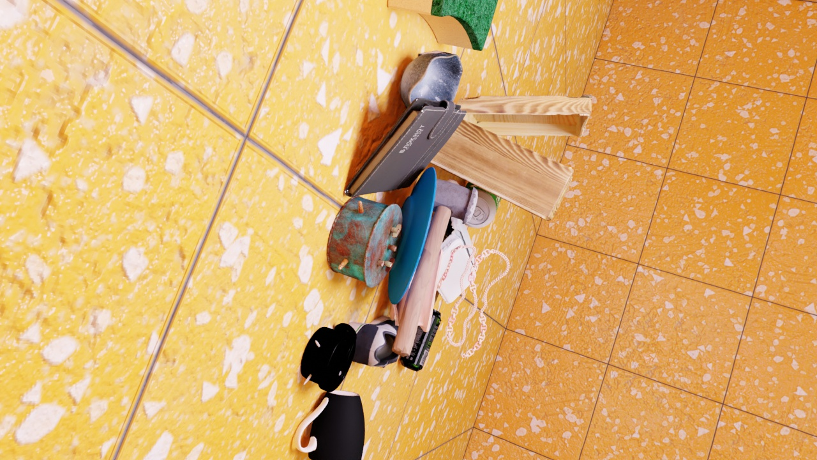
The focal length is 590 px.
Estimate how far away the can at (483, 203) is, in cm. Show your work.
Opposite edges: (472, 184), (472, 227)
Actual size ≈ 9.7 cm
Size in pixels = 227 - 184 = 43 px
Distance = focal length · actual size / size in pixels = 590 · 9.7 / 43 = 133.1 cm
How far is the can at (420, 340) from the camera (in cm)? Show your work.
Opposite edges: (440, 313), (407, 368)
Actual size ≈ 14.0 cm
Size in pixels = √((440 - 407)² + (368 - 313)²) = 64 px
Distance = focal length · actual size / size in pixels = 590 · 14.0 / 64 = 129.1 cm
